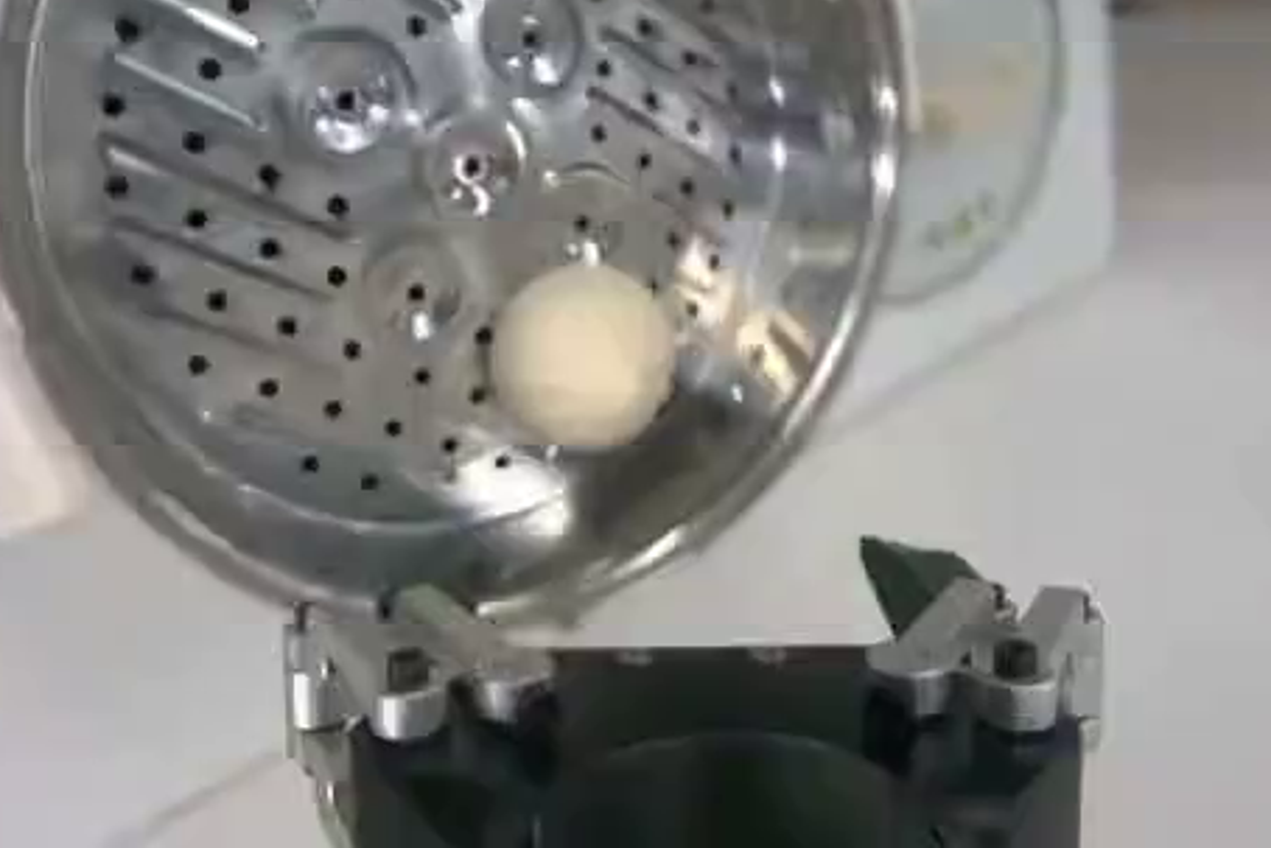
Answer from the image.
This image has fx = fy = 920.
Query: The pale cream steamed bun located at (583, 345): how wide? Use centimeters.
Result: 6.8
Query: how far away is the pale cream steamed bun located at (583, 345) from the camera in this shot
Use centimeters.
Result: 33.9
